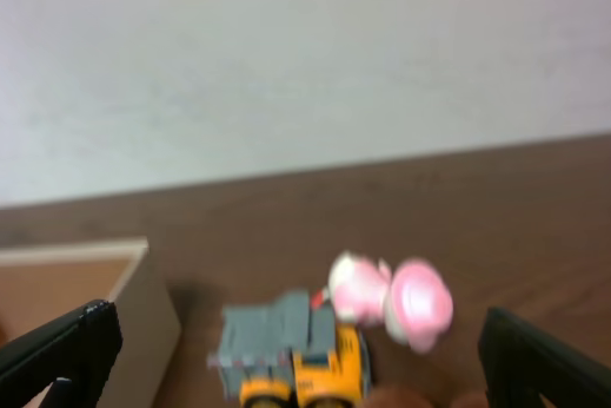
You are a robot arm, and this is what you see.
Q1. In the camera image, does the pink toy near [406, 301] fail to be on the gripper's left?
A1. Yes.

Q2. Swinging the camera right or left would put the pink toy closer to the centre of view. Which is it?
A2. Right.

